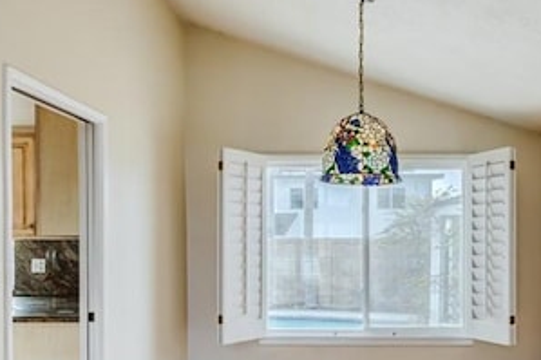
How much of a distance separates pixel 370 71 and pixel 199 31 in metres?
1.51

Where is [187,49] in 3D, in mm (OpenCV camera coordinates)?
(-657, -1076, 5389)

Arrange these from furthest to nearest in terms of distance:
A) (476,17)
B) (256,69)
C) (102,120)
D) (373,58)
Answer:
1. (256,69)
2. (373,58)
3. (102,120)
4. (476,17)

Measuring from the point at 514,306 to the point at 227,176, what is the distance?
97.4 inches

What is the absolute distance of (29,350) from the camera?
12.9ft

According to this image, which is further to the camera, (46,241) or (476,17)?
(46,241)

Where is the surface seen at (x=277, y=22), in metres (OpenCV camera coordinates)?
(0.08, -1.12, 4.51)

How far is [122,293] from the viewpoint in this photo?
13.1 feet

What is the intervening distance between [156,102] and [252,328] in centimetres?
190

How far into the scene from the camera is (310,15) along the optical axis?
4.14 metres

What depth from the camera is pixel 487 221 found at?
14.9 ft

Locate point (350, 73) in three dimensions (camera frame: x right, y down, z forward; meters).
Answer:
(0.68, -0.88, 5.07)

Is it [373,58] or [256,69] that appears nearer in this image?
[373,58]

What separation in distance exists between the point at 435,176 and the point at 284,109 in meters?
1.39

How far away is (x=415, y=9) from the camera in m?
3.43

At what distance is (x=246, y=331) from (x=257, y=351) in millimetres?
307

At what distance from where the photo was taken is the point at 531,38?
3.23 m

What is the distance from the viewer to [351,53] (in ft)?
15.1

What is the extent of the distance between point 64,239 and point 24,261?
0.36 meters

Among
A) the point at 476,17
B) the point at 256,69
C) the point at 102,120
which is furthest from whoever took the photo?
the point at 256,69

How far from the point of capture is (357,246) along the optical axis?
5045 millimetres

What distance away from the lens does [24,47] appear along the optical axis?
306cm
